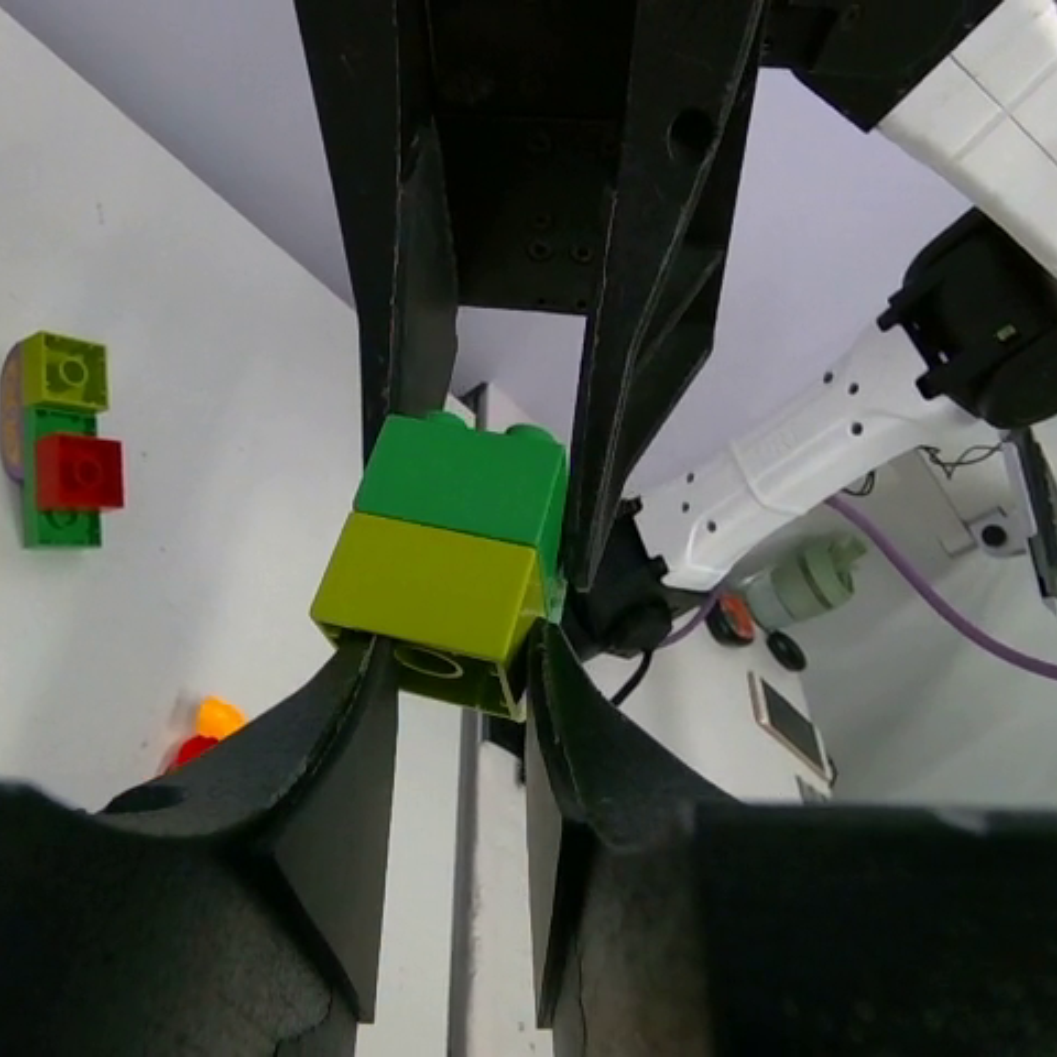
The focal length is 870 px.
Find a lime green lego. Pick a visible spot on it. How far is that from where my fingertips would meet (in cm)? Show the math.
Where the fingertips would meet: at (462, 636), depth ≈ 14.9 cm
Lime green lego: at (62, 368), depth ≈ 38.8 cm
Forward = object depth - fingertip depth = 38.8 - 14.9 = 23.9 cm
Right of the fingertips ≈ -19.1 cm
Down from the fingertips ≈ -9.2 cm
Straight-line distance = √(forward² + right² + down²) = √(23.9² + (-19.1)² + (-9.2)²) = 31.9 cm
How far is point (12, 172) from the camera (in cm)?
49.4
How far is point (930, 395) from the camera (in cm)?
43.3
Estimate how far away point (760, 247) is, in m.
0.723
